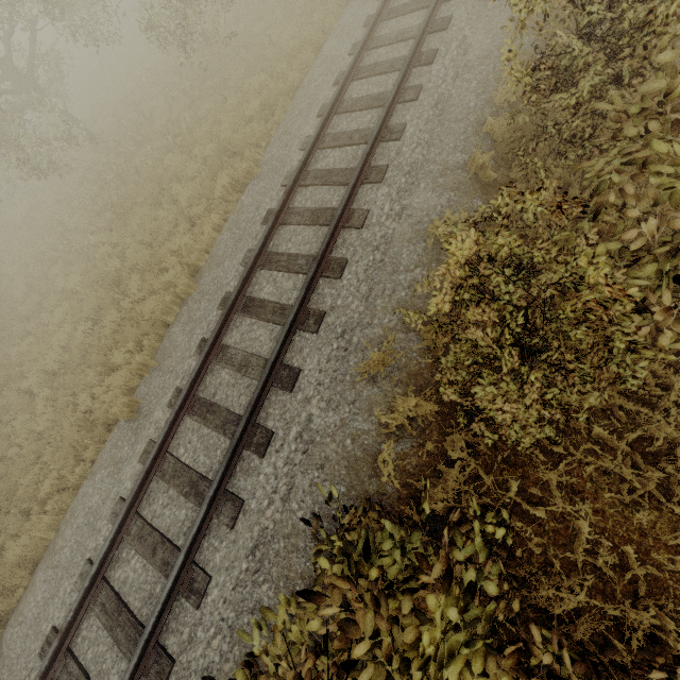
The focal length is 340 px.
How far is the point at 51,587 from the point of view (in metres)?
6.06

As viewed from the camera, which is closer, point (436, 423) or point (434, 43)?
point (436, 423)

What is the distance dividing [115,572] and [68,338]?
6741 millimetres

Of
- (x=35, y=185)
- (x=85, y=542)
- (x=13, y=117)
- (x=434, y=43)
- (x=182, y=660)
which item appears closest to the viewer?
(x=182, y=660)

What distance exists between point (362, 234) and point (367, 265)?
2.13ft

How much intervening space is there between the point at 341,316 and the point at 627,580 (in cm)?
460

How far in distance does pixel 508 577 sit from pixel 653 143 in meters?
4.35

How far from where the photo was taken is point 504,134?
5789 millimetres

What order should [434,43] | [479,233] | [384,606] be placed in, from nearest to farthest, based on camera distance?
[384,606] → [479,233] → [434,43]

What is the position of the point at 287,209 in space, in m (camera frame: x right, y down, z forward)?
(-1.10, -2.72, 7.10)

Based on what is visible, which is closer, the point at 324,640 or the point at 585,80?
the point at 324,640

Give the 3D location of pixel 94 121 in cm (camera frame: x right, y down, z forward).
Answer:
(-1231, -1093, 1702)

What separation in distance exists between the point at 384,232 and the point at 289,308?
2.12 metres

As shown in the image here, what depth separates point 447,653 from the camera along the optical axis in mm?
1857

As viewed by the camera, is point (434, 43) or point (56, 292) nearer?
point (434, 43)

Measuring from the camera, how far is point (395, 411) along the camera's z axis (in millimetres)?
4820

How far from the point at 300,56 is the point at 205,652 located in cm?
1326

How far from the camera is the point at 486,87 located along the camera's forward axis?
637cm

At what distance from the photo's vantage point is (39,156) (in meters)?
11.4

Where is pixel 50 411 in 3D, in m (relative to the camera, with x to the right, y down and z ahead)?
(-7.13, 1.77, 8.38)

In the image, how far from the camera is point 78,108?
1938 cm

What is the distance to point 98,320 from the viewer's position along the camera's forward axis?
1000 centimetres

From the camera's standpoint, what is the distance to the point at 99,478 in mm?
6633
